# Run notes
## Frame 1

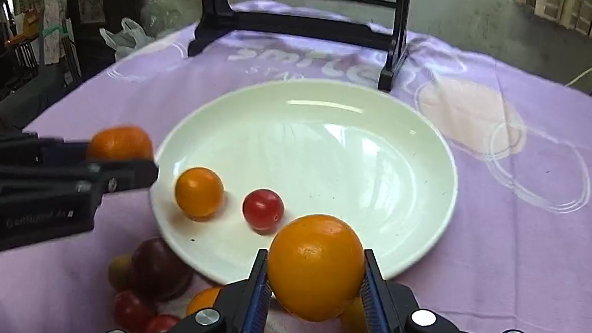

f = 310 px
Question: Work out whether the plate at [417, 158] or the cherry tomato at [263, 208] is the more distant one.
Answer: plate

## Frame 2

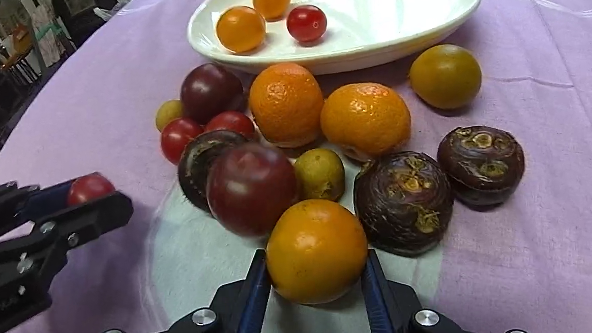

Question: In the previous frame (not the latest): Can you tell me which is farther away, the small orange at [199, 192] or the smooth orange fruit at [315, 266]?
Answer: small orange

